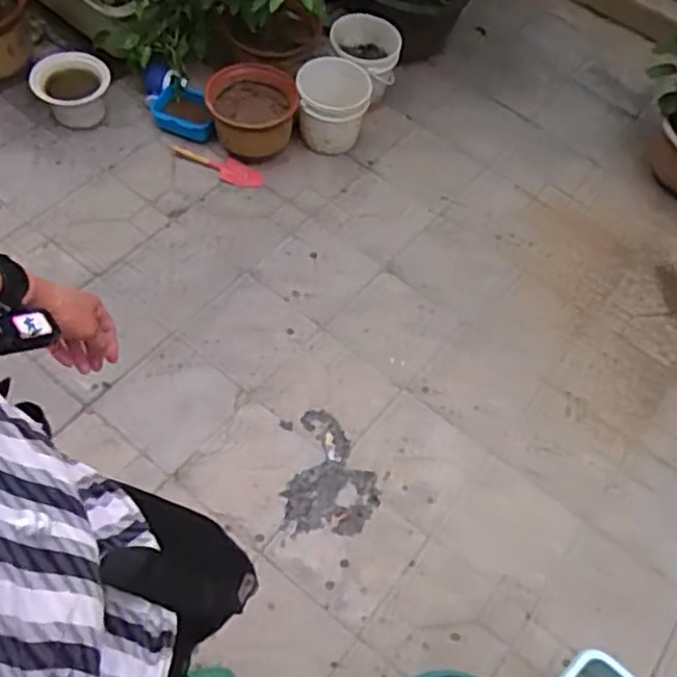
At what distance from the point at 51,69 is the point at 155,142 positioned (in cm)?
29.3

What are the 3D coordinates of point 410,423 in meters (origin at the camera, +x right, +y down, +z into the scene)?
(0.159, 0.188, 1.484)

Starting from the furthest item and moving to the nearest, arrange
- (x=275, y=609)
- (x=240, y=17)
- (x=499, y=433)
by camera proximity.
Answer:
(x=240, y=17) > (x=499, y=433) > (x=275, y=609)

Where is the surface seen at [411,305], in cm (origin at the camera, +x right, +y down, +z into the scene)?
(17.7, -8.0, 163.7)

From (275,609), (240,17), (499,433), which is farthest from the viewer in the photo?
(240,17)

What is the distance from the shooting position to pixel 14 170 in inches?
66.05

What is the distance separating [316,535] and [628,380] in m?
0.828

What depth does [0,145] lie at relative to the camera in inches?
67.76

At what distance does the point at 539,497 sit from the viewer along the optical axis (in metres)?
1.431

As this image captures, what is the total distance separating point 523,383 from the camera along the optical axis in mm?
1563

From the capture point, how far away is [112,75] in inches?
69.48

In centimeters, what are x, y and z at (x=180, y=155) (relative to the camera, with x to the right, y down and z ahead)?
(-39.8, -46.3, 173.5)

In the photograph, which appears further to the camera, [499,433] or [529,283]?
[529,283]

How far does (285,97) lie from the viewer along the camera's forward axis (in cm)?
168.5

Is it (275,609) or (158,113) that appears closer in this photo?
(275,609)

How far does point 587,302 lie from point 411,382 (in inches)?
20.50

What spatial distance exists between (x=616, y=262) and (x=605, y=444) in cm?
50.8

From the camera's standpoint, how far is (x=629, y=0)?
1.994m

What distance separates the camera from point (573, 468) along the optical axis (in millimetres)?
1474

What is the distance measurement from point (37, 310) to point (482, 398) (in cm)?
109.5

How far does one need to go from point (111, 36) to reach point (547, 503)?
5.023 feet

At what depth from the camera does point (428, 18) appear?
5.964ft

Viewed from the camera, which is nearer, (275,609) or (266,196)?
(275,609)
